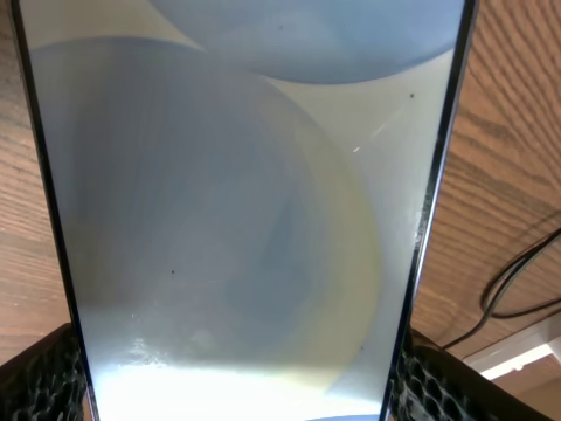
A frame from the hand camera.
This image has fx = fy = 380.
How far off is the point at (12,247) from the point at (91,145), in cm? 16.0 centimeters
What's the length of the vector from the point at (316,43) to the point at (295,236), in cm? 3.5 centimeters
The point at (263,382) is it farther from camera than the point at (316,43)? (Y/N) Y
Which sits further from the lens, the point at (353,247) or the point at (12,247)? the point at (12,247)
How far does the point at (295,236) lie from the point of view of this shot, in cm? 7.7 centimeters
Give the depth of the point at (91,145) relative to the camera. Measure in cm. 6.7 centimeters
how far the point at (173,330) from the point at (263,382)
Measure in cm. 2.5 centimeters
